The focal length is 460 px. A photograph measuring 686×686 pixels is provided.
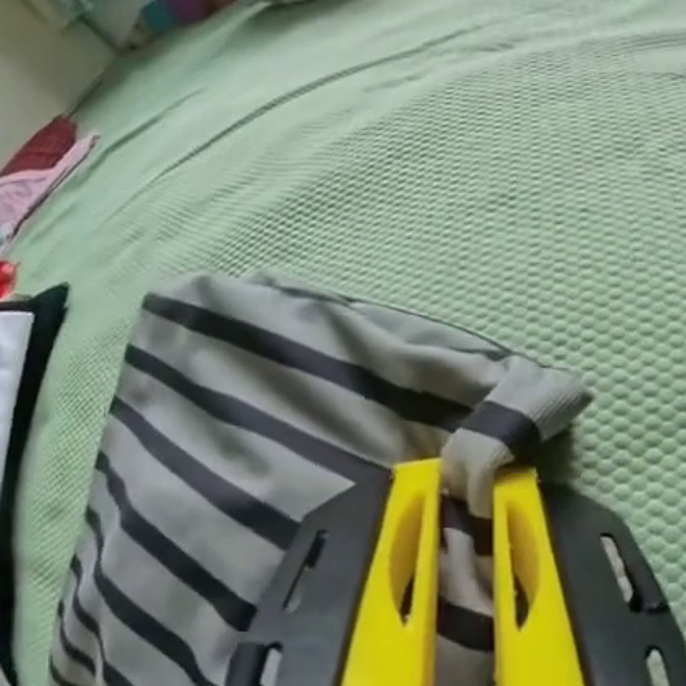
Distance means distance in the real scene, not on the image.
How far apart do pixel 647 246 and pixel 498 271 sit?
81 millimetres

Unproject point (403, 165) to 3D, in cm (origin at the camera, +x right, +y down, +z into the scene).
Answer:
(3.9, -13.4, 34.6)

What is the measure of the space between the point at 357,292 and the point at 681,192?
20.1cm

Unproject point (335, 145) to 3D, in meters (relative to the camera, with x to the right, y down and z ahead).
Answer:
(-0.013, -0.172, 0.406)

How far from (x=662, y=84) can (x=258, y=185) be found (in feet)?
1.13

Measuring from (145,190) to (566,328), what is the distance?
562mm

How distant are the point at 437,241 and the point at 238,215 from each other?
8.07 inches

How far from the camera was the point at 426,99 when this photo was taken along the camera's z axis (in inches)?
15.29

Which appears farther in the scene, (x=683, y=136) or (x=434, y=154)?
(x=434, y=154)

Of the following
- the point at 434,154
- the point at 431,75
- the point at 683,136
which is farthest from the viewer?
the point at 431,75

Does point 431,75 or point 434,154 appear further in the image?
point 431,75

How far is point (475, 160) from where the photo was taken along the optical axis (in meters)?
0.31

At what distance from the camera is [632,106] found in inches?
10.96

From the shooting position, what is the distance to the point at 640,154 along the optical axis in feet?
0.82

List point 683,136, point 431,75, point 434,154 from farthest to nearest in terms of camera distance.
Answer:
point 431,75, point 434,154, point 683,136

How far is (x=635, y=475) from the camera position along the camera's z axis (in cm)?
15.3

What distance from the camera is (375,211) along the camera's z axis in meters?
0.33

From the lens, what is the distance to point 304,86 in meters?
0.55

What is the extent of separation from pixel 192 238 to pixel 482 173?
27.2 cm

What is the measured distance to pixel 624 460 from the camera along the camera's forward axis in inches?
6.26

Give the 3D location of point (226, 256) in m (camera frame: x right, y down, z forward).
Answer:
(-0.096, -0.073, 0.391)

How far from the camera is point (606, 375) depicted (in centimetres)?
18.3
